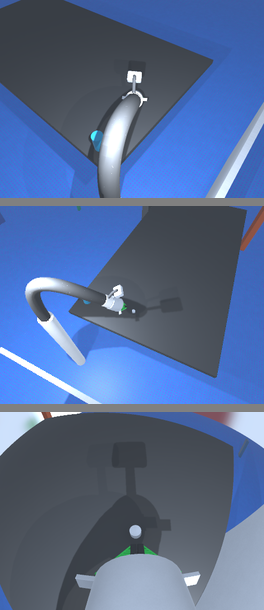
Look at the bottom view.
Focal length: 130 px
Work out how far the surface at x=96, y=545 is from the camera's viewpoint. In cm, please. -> 22.1 cm.
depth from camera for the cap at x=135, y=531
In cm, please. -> 21.3 cm.
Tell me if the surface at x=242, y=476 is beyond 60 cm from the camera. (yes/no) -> Yes.
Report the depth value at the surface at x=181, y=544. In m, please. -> 0.210 m.
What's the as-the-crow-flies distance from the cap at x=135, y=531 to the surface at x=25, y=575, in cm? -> 28.0 cm.
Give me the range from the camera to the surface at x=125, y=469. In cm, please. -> 31.2 cm.
